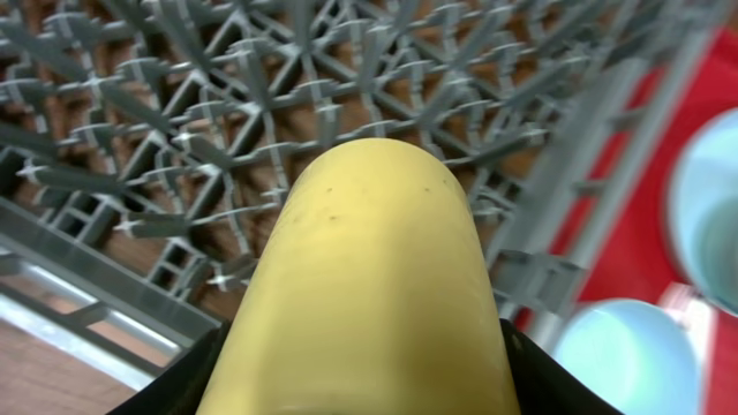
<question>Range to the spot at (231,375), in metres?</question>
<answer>around 0.067 m</answer>
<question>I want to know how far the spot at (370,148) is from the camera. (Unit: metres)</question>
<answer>around 0.113 m</answer>
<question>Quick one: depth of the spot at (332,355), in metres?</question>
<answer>around 0.063 m</answer>
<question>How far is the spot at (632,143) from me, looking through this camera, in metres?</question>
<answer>around 0.211 m</answer>
